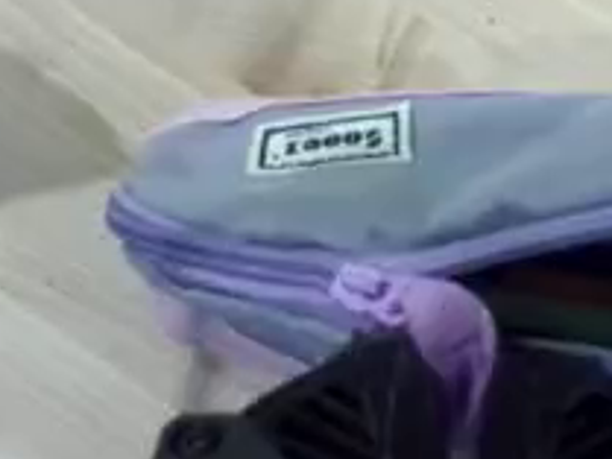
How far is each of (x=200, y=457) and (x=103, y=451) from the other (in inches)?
7.75

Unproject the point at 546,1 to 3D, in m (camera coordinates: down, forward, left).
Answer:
(-0.066, 0.305, -0.069)

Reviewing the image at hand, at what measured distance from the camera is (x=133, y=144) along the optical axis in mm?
327

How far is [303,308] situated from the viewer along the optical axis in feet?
0.747

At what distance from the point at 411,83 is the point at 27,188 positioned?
118mm

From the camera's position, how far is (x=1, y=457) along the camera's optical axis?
0.336 m

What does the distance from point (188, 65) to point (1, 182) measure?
0.066 metres

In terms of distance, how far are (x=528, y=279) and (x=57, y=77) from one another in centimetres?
15.9

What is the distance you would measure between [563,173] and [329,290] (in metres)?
0.055

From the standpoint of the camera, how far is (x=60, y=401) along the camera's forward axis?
13.07 inches

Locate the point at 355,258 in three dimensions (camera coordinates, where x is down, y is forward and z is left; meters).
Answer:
(0.006, 0.225, -0.011)

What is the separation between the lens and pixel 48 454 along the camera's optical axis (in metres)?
0.333

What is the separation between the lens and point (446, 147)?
9.71 inches

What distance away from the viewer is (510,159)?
0.234 meters

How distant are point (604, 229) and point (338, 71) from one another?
4.88 inches

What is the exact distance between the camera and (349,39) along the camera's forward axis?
315 millimetres

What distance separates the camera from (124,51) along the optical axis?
328mm

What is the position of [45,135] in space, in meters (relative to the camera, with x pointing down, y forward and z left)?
(-0.027, 0.332, 0.075)
